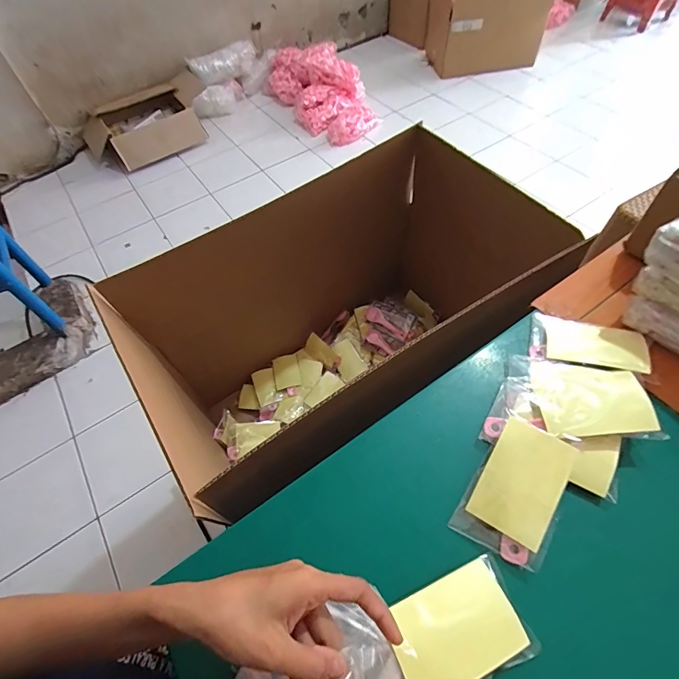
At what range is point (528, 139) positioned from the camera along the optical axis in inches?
77.33

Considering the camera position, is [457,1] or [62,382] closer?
[62,382]

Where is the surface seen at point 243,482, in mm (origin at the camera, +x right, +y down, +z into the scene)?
(-98, 146, 391)

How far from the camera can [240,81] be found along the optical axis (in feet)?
6.976

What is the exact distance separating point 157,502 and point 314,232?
0.938 m

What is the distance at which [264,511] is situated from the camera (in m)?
0.340

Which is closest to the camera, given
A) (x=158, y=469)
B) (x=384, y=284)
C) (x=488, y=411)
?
(x=488, y=411)

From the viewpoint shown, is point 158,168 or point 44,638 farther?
point 158,168

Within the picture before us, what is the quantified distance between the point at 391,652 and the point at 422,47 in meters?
2.847

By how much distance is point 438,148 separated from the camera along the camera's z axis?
2.364ft

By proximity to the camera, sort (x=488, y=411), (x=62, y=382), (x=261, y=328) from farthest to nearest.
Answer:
(x=62, y=382) → (x=261, y=328) → (x=488, y=411)

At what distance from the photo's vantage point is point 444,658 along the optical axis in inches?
10.56

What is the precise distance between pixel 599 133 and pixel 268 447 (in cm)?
230.3

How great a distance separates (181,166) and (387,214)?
158.2 centimetres

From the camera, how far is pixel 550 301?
458 mm

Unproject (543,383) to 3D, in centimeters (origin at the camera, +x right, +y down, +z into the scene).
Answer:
(20.0, 4.3, 37.5)

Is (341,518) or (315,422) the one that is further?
(315,422)

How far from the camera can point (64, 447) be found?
1.212 m

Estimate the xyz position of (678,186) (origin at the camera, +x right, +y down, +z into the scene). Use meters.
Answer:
(0.366, -0.165, 0.413)

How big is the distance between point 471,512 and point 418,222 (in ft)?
2.244

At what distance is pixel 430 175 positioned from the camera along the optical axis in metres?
0.773

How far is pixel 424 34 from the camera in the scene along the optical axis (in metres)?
2.257

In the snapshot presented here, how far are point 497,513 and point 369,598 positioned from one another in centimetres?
13.1
